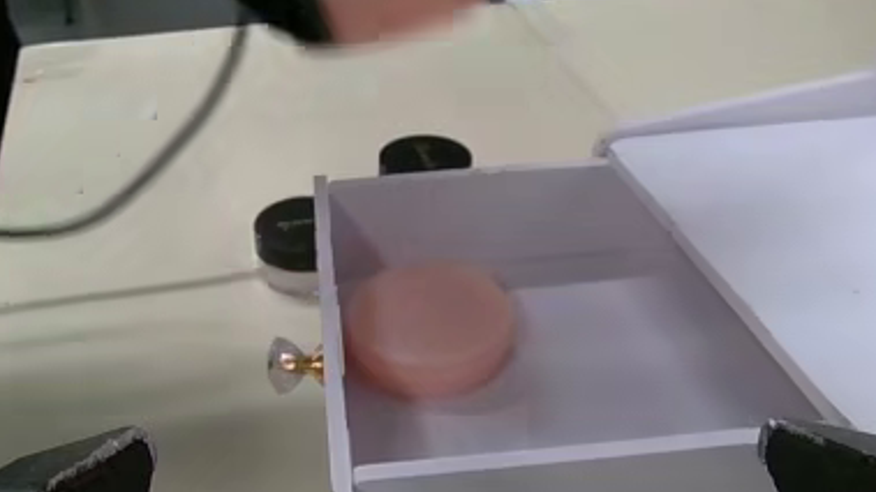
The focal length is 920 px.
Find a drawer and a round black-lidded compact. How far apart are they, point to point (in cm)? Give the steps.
Drawer: at (602, 458), depth ≈ 21.2 cm
Round black-lidded compact: at (290, 222), depth ≈ 45.3 cm
Difference in the image plane ≈ 13.4 cm
Depth difference = 45.3 - 21.2 = 24.1 cm
Distance = sqrt(difference in the image plane^2 + depth difference^2) = sqrt(13.4^2 + 24.1^2) = 27.6 cm
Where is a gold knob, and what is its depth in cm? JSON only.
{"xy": [290, 366], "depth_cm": 27.3}
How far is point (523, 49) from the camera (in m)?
0.68
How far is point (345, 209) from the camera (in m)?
0.32
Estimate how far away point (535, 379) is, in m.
0.29
